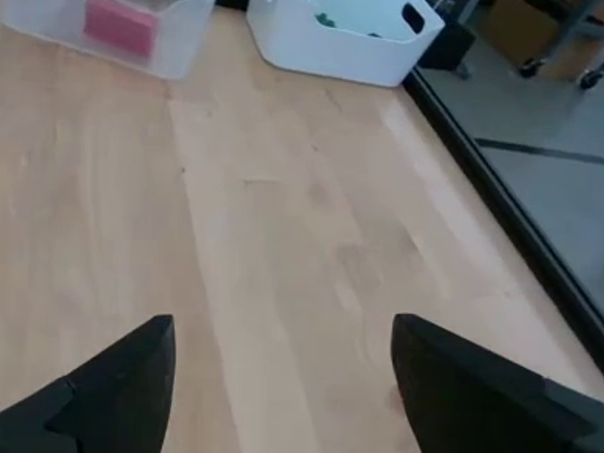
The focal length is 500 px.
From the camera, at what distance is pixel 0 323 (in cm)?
23.4

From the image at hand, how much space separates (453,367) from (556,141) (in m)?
3.08

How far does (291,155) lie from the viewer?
16.91 inches

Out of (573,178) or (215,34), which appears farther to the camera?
(573,178)

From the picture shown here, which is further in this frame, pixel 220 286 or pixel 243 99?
pixel 243 99

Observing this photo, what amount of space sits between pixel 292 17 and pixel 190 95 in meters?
0.14

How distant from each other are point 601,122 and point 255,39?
3.30 metres

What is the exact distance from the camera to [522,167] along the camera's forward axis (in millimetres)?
2487

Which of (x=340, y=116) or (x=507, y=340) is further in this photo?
(x=340, y=116)

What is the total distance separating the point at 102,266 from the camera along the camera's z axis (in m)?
0.28

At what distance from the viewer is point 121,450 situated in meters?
0.07

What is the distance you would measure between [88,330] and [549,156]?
2790 mm

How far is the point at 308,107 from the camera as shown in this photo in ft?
1.62

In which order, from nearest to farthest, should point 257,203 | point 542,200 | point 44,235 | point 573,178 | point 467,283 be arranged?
point 44,235 → point 257,203 → point 467,283 → point 542,200 → point 573,178

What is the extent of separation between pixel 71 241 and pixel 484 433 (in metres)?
0.27

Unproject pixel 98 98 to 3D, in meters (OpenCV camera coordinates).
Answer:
(-0.162, -0.102, 0.385)

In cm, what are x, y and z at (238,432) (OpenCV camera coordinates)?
(-3.2, 10.4, 24.8)

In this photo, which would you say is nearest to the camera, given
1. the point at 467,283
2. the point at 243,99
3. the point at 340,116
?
the point at 467,283

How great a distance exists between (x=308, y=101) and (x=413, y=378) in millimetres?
434

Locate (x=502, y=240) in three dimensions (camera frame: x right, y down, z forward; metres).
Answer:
(0.173, 0.013, 0.465)

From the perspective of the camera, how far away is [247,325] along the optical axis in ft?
0.97

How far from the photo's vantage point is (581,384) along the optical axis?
1.230 ft

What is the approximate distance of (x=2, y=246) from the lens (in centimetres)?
26.3
